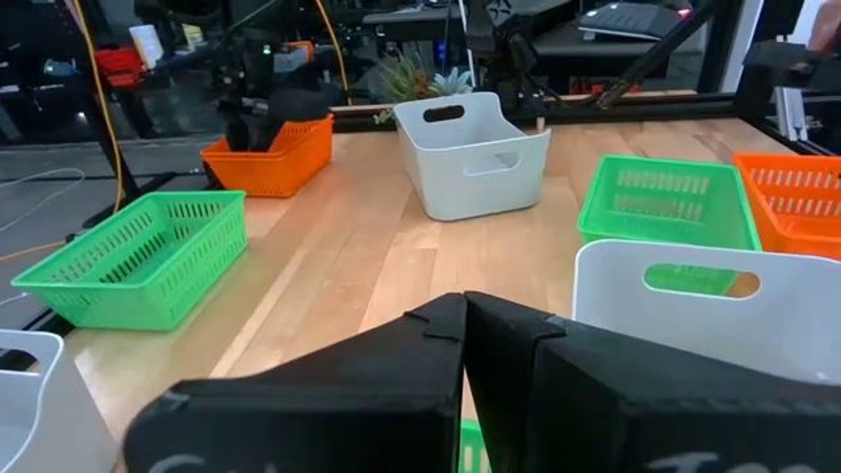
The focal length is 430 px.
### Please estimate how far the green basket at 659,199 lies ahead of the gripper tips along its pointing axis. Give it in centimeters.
30.7 centimeters

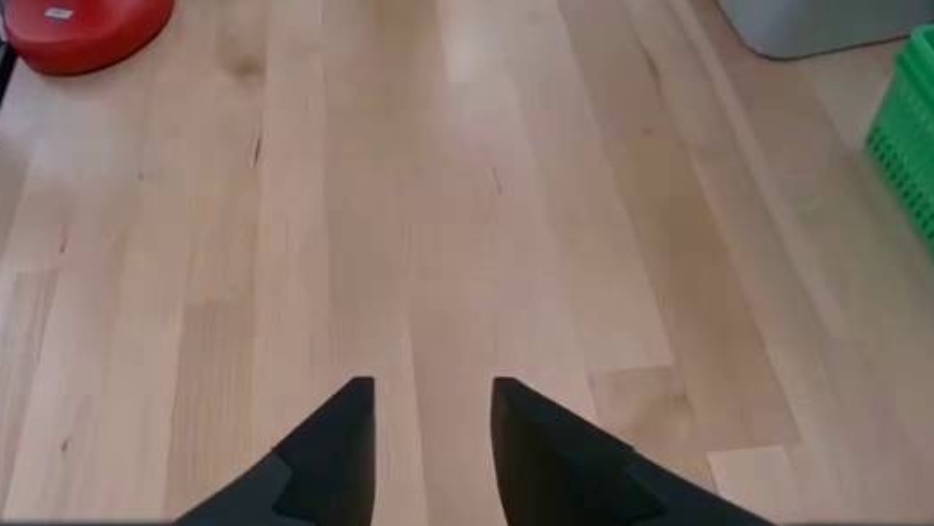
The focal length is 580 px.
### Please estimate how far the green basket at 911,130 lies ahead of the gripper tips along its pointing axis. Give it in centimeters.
24.5 centimeters

